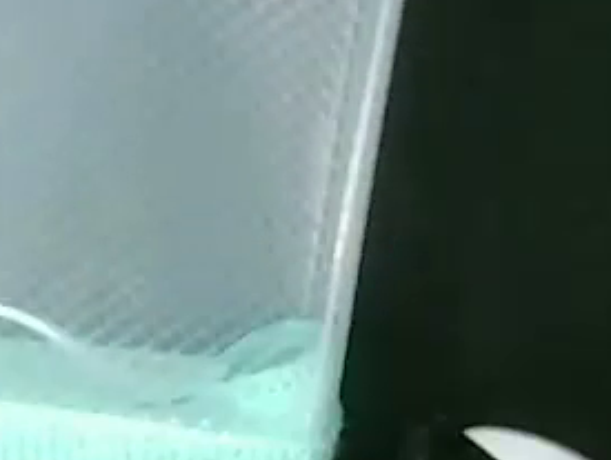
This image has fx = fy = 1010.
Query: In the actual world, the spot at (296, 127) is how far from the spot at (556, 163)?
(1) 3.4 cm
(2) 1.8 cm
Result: 1
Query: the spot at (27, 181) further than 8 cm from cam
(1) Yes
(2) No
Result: 1
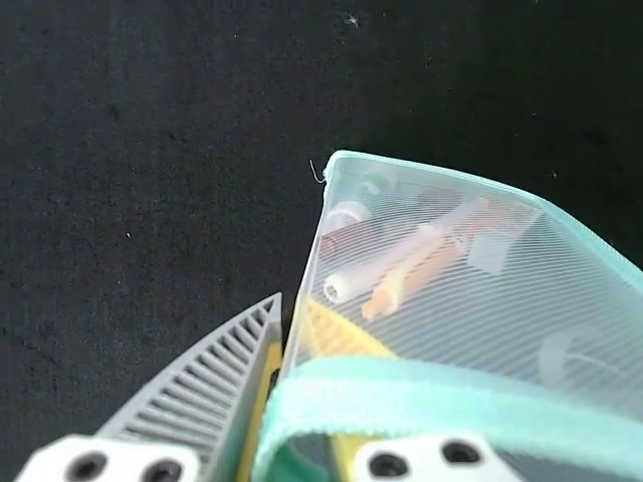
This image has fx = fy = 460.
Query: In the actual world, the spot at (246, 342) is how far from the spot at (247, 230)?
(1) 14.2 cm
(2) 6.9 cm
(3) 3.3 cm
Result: 1
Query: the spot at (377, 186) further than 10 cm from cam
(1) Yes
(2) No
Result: 1
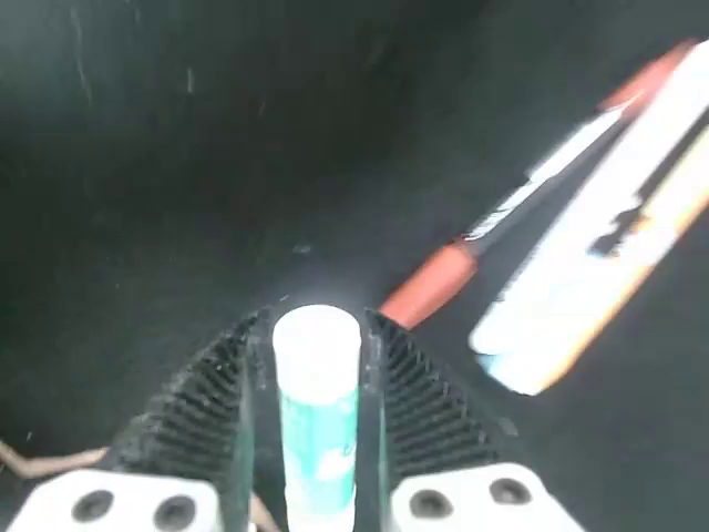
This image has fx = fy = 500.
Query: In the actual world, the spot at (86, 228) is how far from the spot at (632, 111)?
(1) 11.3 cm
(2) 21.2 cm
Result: 2
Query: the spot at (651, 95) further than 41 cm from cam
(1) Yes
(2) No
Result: 2
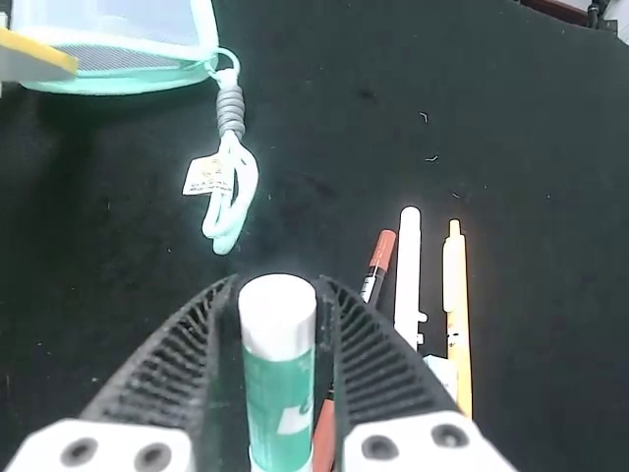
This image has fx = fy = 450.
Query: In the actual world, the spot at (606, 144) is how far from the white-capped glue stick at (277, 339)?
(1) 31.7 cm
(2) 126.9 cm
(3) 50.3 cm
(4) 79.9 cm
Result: 1
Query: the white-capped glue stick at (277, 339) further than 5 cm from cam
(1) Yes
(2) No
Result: 1
